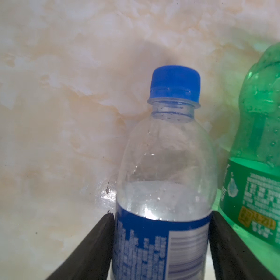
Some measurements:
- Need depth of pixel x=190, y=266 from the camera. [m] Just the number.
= 0.069
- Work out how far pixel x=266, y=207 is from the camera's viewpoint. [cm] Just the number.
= 6.8
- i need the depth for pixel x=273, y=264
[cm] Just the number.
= 6.9
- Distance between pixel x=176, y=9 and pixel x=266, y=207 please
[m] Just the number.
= 0.133
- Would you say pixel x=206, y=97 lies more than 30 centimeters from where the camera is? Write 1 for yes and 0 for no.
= 0
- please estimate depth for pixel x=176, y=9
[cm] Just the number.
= 11.1
